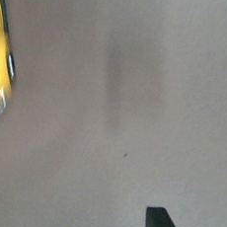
<question>Range to the spot at pixel (176, 113)? Reply in plain English.</question>
<answer>Approximately 23.5 cm.</answer>
<question>Can you estimate how far the spot at pixel (134, 47) is from the spot at pixel (71, 42)? Reply in plain English.</question>
<answer>Straight line: 3.8 cm.</answer>
<question>Checking: how far is the spot at pixel (108, 50) from my camera right now? Reply in plain English.</question>
<answer>Roughly 23.0 cm.</answer>
<question>Checking: how far is the spot at pixel (28, 87) from the spot at pixel (176, 113)? Reply in plain English.</question>
<answer>9.0 cm or so.</answer>
<question>Depth of the spot at pixel (90, 218) from the viewer? Reply in plain English.</question>
<answer>24.1 cm or so.</answer>
